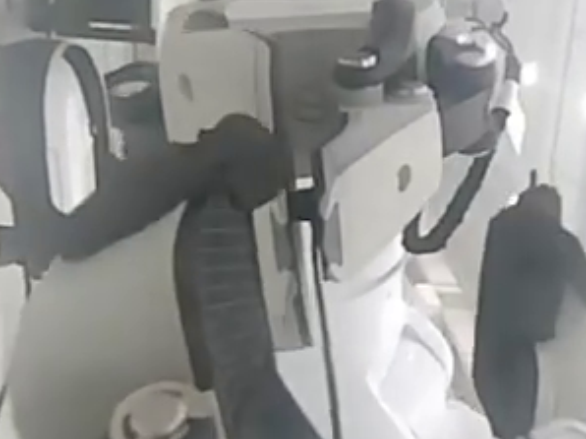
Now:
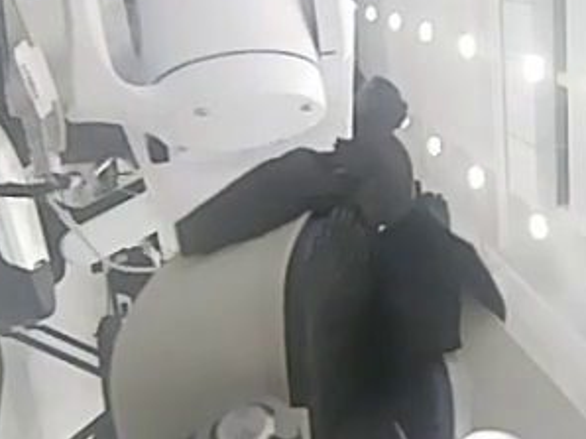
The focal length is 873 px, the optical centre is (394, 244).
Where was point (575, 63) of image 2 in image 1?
out of view
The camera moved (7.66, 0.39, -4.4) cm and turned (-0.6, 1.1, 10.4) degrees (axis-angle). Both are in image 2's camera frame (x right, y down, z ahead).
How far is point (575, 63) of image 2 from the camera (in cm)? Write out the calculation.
Same point in image 1: out of view, so can't triangulate
Estimated depth ≈ 613.0 cm
